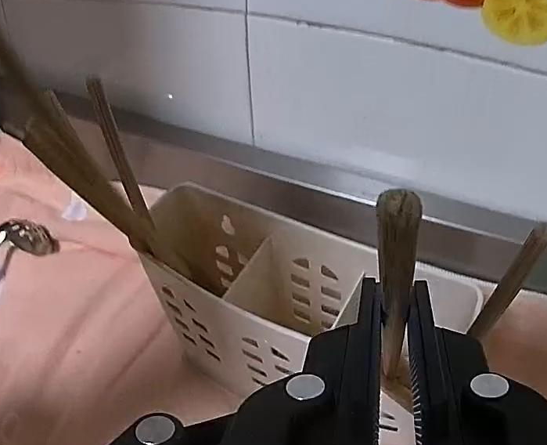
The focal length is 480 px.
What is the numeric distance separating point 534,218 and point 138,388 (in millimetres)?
322

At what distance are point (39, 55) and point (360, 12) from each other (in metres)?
0.360

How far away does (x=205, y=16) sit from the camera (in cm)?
32.0

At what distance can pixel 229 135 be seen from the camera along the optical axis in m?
0.387

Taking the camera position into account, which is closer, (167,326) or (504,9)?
(504,9)

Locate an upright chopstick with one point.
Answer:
(395,260)

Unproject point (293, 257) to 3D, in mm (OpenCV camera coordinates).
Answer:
(12, 21, 295)

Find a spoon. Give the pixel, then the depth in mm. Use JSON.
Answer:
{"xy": [29, 237], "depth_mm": 439}

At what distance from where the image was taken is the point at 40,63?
1.495 ft

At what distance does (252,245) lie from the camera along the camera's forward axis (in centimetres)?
30.8

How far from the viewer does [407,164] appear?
32.1 centimetres

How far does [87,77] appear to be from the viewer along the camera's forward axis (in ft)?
1.407

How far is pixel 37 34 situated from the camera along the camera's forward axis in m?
0.429

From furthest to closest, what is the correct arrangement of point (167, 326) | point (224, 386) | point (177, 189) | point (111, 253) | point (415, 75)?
point (111, 253) > point (167, 326) > point (224, 386) > point (177, 189) > point (415, 75)

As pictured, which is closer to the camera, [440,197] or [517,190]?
[517,190]

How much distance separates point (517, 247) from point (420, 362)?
0.241m

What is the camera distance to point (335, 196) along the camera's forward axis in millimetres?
338

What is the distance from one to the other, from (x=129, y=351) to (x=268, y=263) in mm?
163

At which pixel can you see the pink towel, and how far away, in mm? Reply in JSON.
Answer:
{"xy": [77, 384], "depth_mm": 357}

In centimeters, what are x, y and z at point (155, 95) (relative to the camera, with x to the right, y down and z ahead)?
(-10.5, -10.5, 39.8)
